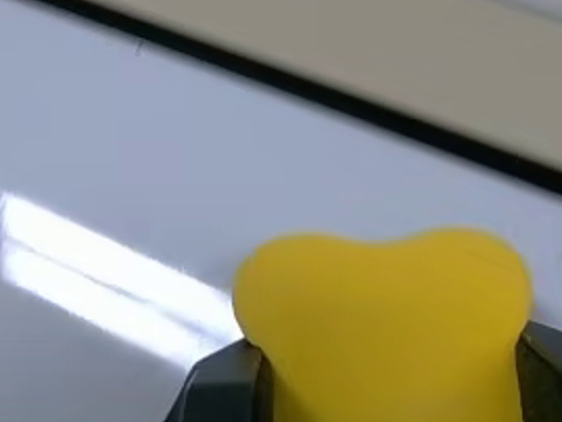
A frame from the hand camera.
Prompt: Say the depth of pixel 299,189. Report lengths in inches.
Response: 5.1 inches

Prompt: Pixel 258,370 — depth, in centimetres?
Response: 8.6 centimetres

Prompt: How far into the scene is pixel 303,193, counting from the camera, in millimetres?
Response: 130 millimetres

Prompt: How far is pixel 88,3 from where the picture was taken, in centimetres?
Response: 15.1 centimetres

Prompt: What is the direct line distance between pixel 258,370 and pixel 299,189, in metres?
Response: 0.049 metres

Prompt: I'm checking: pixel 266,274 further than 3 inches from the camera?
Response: yep

